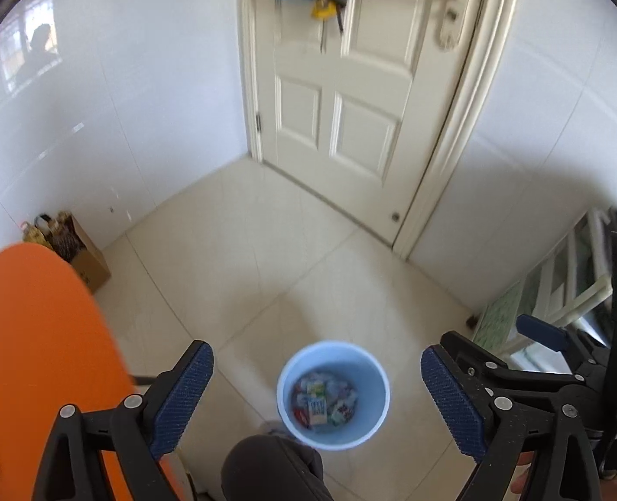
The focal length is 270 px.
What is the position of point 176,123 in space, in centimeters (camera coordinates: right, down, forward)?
(-57.1, -55.5, 98.1)

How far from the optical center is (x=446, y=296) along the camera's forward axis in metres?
1.03

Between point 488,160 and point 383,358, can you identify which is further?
point 383,358

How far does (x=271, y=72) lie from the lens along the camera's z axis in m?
1.00

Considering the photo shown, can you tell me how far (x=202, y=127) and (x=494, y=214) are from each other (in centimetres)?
123.8

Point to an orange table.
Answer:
[33, 336]

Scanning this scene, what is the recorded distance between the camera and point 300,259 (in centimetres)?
109.1

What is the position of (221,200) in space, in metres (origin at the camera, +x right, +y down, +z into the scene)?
(-0.421, -0.245, 1.255)

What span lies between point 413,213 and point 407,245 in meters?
0.16

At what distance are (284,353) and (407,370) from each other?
1.443ft

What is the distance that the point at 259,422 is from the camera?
72.2 cm

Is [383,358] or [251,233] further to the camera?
[251,233]

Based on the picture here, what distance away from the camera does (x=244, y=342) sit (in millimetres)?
876

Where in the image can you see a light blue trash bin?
(380, 401)

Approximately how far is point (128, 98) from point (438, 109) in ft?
3.52

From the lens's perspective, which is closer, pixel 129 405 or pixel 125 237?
pixel 129 405

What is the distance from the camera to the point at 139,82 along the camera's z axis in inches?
28.60

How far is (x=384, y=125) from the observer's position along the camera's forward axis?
0.83m

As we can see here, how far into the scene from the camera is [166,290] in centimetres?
96.2
